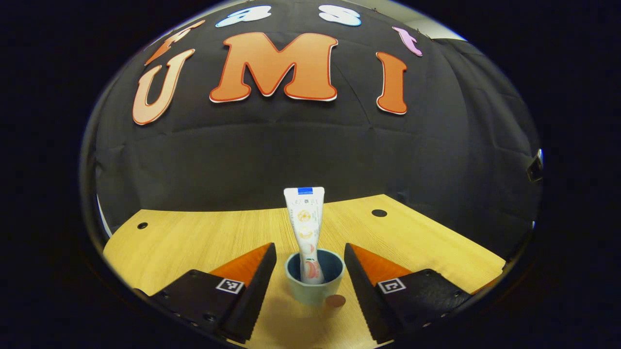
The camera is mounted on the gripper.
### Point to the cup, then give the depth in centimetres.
(313, 294), 15.8 cm

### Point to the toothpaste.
(305, 228)

